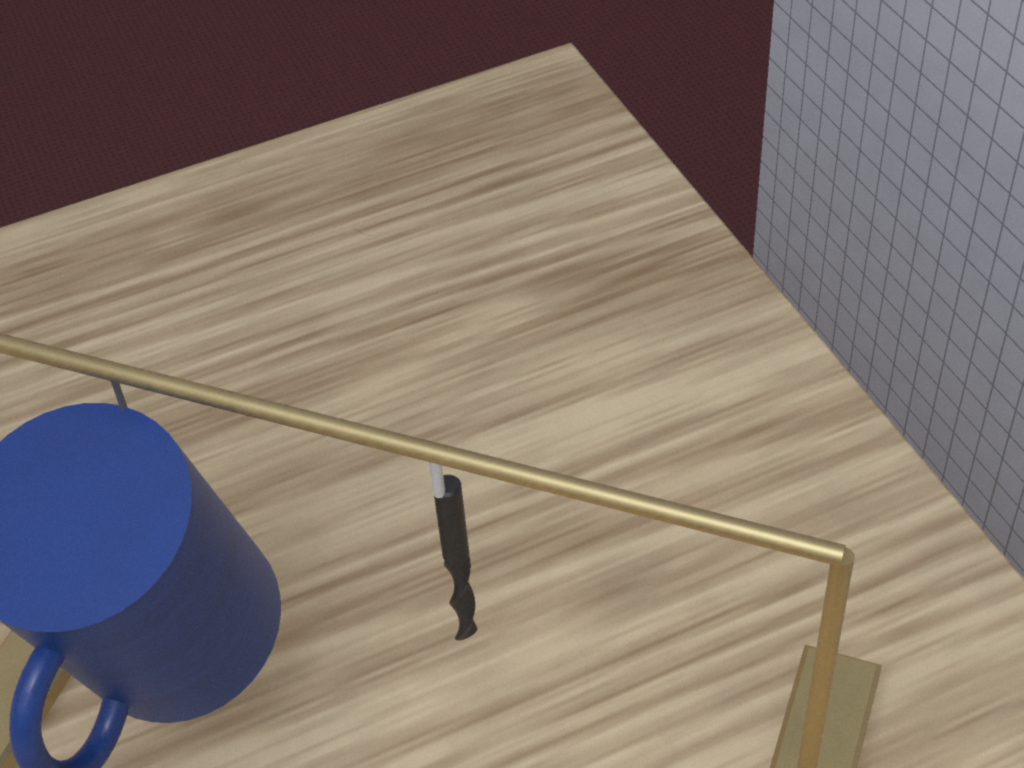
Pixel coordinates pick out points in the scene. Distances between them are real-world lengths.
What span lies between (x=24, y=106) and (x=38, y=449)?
205.9 cm

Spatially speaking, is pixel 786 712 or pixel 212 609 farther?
pixel 786 712

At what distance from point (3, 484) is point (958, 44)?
53.0cm

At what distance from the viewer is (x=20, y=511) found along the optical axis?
50.7cm

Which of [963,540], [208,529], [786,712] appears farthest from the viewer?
[963,540]

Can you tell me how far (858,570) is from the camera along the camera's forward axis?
657mm

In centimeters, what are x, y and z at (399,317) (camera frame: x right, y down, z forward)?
(-5.4, -3.2, 76.9)

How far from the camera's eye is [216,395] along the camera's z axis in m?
0.49

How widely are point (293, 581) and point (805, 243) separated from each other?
19.77 inches

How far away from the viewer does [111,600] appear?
0.49m

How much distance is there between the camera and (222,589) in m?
0.53

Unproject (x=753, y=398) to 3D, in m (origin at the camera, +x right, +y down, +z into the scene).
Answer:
(0.109, 0.007, 0.723)

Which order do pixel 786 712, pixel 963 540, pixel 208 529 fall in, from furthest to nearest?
pixel 963 540, pixel 786 712, pixel 208 529

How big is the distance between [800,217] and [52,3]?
1907 millimetres

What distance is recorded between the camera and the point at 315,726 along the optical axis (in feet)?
2.04

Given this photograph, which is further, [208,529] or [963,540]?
[963,540]

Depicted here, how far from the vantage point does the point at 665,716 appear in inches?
24.28

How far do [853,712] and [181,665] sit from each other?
0.814ft

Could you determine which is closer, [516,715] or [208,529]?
[208,529]

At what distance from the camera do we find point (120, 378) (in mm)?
502

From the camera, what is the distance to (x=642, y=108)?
2.36 metres

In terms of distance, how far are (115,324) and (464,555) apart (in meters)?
0.33

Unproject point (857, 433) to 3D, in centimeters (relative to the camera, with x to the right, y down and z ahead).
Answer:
(15.2, 2.2, 70.6)
